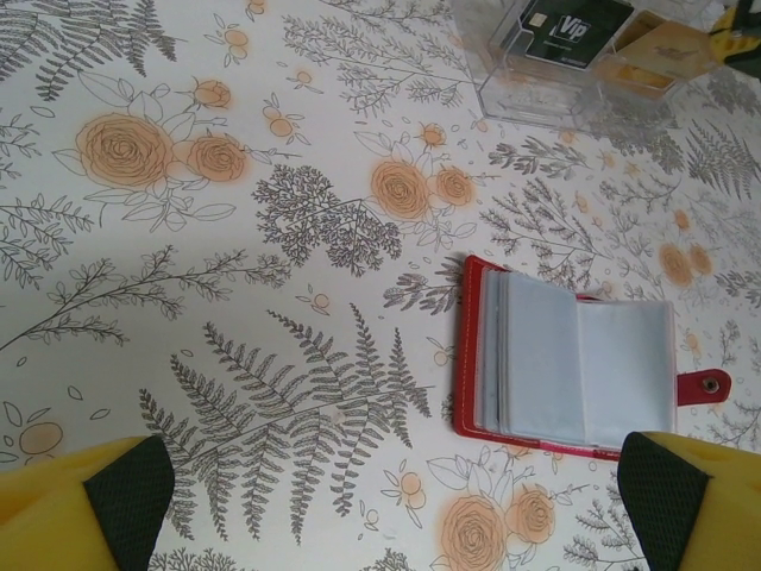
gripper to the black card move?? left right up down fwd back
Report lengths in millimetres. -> Estimate: 133 mm to the right, 94 mm up and 312 mm forward.
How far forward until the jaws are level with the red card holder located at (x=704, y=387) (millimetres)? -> 171 mm more.
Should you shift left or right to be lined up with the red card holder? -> Right for the red card holder.
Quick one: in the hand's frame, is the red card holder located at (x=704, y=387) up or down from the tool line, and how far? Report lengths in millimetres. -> The gripper's vertical error to the red card holder located at (x=704, y=387), expressed in its own frame, is 117 mm down.
